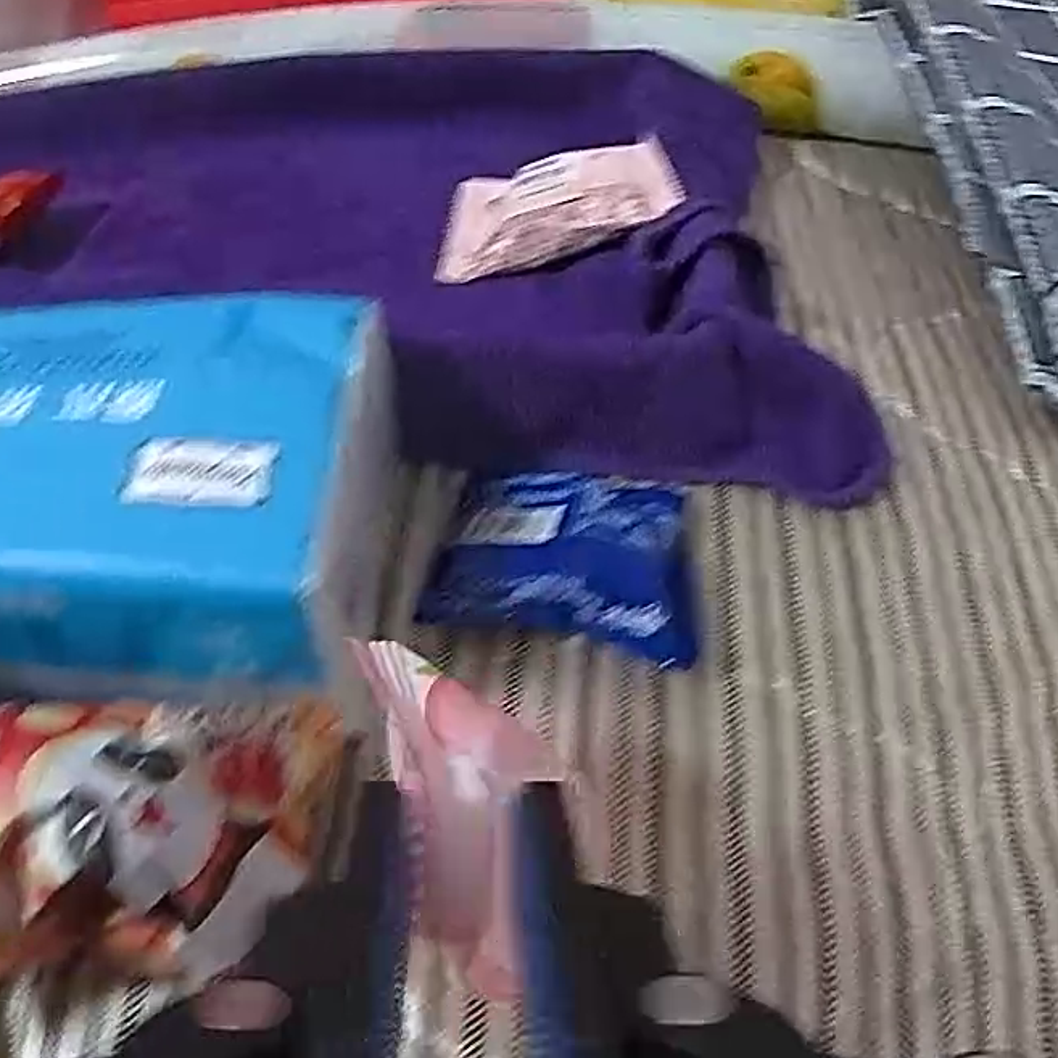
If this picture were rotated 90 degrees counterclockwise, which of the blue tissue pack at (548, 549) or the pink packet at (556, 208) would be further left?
the pink packet
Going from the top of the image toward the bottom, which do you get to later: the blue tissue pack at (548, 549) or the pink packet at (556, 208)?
the blue tissue pack
